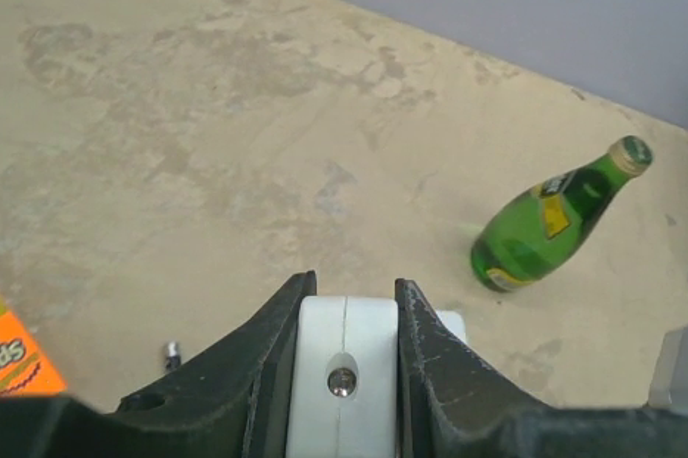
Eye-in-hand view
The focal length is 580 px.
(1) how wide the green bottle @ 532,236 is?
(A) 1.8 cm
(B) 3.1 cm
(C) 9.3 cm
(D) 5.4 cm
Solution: (D)
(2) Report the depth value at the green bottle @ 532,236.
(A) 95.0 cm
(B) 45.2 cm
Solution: (B)
